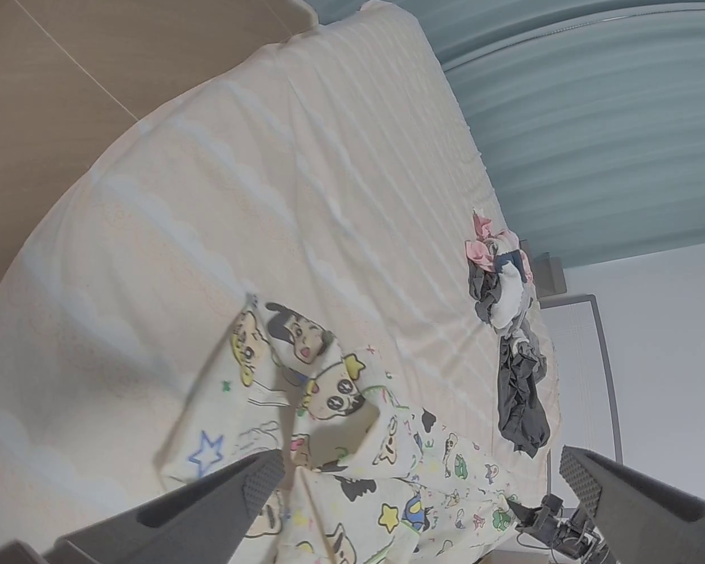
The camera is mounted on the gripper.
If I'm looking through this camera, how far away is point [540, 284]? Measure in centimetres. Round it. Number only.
194
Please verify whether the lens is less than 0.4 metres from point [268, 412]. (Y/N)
Y
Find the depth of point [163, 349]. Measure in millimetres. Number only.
163
